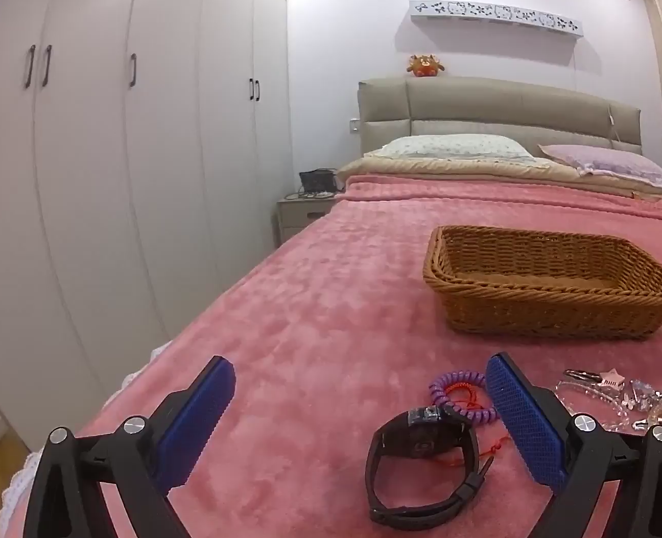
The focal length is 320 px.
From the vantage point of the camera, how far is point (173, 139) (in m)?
1.030

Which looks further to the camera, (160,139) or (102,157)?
(160,139)

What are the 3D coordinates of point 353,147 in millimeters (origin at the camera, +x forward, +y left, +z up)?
(1947, -134, 794)

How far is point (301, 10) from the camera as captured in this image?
1.664m

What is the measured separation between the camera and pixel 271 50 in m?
1.605

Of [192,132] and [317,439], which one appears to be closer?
[317,439]

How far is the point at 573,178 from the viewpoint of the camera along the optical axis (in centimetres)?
95.6

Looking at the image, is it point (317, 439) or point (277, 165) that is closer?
point (317, 439)

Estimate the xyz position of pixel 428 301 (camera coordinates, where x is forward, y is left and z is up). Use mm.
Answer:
(329, -106, -35)

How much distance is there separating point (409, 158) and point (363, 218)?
59.4cm

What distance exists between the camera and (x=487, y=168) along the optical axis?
107.1 cm

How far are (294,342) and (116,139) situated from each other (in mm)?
952

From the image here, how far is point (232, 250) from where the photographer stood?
4.889 feet

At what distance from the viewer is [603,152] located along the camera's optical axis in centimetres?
96.9

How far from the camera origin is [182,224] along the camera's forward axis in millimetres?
1143

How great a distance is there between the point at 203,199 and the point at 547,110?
1.894m

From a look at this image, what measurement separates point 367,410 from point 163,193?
3.657 feet
